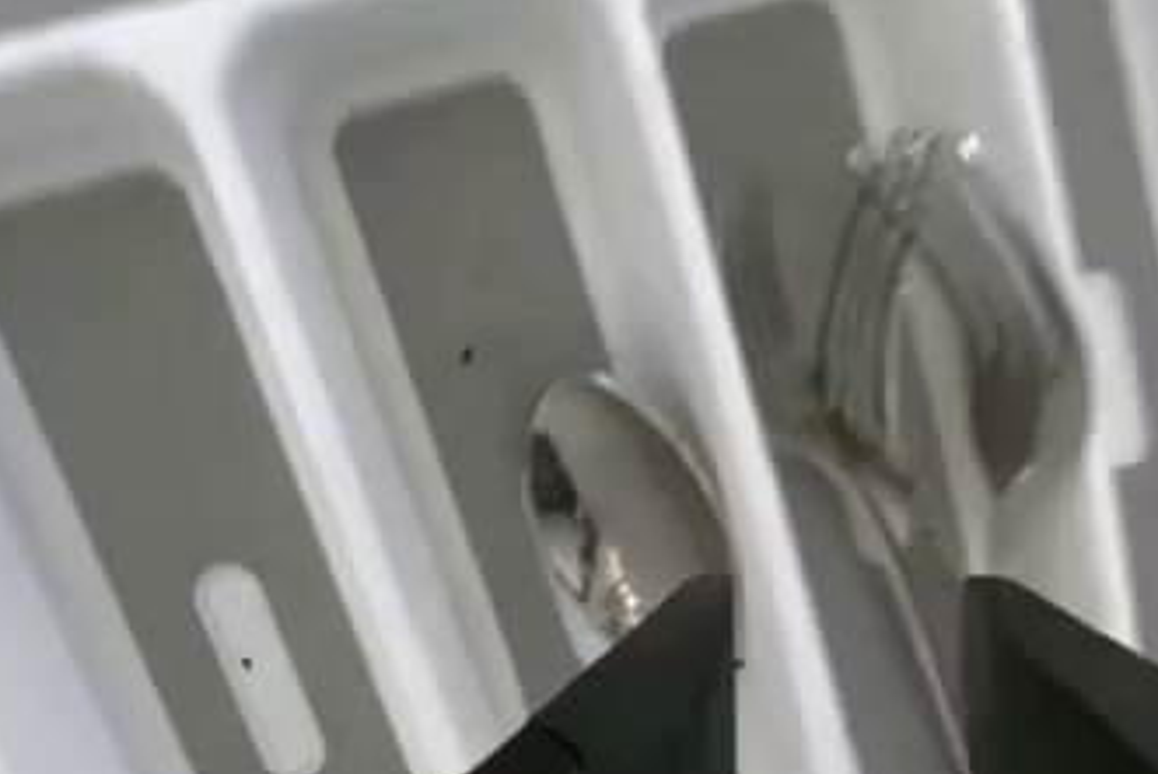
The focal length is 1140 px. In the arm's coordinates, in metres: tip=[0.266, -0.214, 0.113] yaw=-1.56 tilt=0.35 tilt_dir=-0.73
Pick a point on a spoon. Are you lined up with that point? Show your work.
Spoon: at (599, 502)
Going straight down, the gripper lands at: (678, 504)
Gap right in the picture ≈ -0.013 m
Gap up in the picture ≈ 0.001 m
Picture right, in the arm's axes = (cos(yaw), sin(yaw)) = (cos(-1.56), sin(-1.56)) = (0.011, -1.000)
Picture up, in the arm's axes = (-sin(yaw), cos(yaw)) = (1.000, 0.011)
Move = gap right * picture right + gap up * picture up = -0.013 * (0.011, -1.000) + 0.001 * (1.000, 0.011) = (0.001, 0.013) m
Target = tip + move = (0.266, -0.214) + (0.001, 0.013) = (0.267, -0.201) m
Length of the move = sqrt(0.001^2 + 0.013^2) = 0.013 m
Lined up (within 0.02 m)? 0.013 < 0.02, so yes
